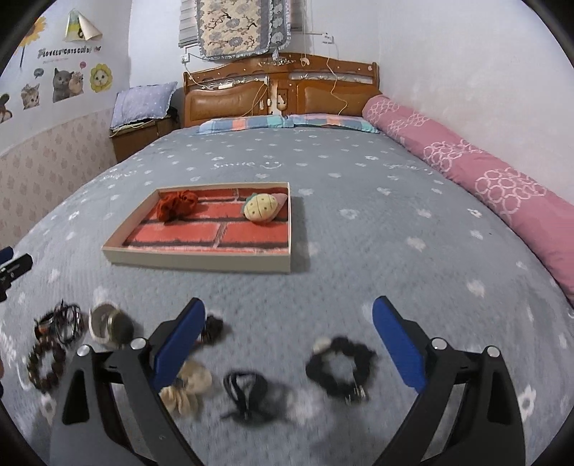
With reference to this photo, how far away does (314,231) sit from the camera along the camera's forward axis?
0.380 metres

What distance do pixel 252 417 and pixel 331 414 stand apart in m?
0.070

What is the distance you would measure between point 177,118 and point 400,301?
2.225 meters

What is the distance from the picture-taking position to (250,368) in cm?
19.0

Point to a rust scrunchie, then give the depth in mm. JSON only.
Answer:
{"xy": [176, 205], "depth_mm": 394}

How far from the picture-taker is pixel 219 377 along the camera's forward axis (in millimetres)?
179

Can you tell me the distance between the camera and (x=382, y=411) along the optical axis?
0.138 m

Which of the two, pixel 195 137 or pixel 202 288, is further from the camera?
pixel 195 137

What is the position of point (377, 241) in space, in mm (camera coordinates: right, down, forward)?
(152, 10, 352)

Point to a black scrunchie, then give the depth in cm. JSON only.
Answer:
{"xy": [341, 365], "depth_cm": 18.8}

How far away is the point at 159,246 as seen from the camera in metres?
0.343

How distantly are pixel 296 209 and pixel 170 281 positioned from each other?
27.5 centimetres

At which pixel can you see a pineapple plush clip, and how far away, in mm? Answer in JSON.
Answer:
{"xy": [261, 209], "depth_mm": 379}

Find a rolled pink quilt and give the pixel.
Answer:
(484,179)

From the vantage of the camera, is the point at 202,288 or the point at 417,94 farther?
the point at 417,94

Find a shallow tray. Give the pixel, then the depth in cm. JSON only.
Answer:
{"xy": [201, 261], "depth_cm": 28.9}

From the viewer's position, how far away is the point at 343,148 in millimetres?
901

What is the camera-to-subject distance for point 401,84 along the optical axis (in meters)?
1.209

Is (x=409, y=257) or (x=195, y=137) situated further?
(x=195, y=137)

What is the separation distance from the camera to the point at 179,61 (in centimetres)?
145.0

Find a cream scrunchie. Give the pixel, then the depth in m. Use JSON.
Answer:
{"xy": [187, 386], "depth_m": 0.153}

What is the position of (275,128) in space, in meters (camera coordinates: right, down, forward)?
(-0.078, -0.704, 1.338)

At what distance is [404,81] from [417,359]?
1.796 meters
